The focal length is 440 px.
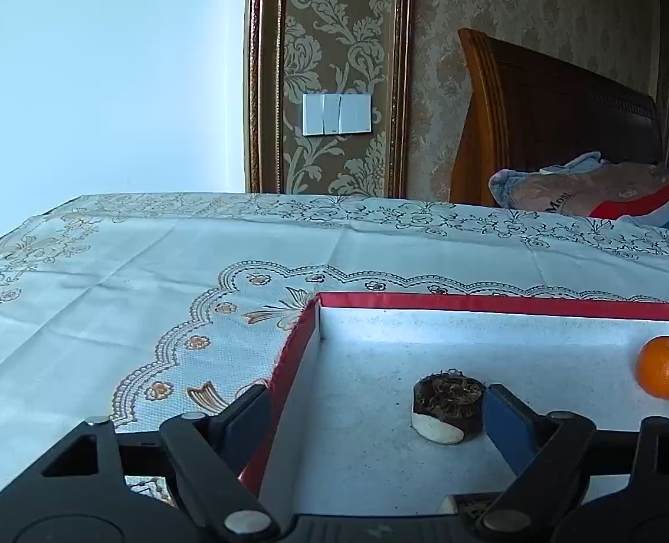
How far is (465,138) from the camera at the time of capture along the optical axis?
117.8 centimetres

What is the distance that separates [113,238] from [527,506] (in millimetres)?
522

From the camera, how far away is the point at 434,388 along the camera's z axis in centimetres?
21.3

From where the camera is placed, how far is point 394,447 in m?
0.207

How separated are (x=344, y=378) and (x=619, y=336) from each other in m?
0.203

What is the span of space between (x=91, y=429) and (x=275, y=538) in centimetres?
5.7

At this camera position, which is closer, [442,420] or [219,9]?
[442,420]

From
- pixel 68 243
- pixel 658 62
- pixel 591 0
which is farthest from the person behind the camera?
pixel 658 62

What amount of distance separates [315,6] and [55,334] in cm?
80.8

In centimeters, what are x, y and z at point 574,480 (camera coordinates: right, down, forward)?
(4.4, 3.9, 6.7)

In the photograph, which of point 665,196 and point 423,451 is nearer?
point 423,451

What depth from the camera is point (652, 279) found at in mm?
387

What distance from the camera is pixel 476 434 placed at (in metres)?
0.212

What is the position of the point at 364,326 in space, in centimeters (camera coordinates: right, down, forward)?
(2.0, 3.6, 28.7)

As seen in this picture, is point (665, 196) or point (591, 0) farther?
point (591, 0)

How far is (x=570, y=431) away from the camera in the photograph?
0.084m

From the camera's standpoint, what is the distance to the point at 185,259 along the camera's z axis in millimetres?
423

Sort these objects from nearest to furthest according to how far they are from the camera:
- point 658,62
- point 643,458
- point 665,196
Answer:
point 643,458
point 665,196
point 658,62

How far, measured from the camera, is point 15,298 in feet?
1.125

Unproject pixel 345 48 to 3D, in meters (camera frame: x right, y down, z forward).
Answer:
(0.015, -0.489, 0.882)

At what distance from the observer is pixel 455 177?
1.232m

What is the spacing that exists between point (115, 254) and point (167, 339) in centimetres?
19.5

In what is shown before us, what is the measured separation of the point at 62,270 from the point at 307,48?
67.2 cm
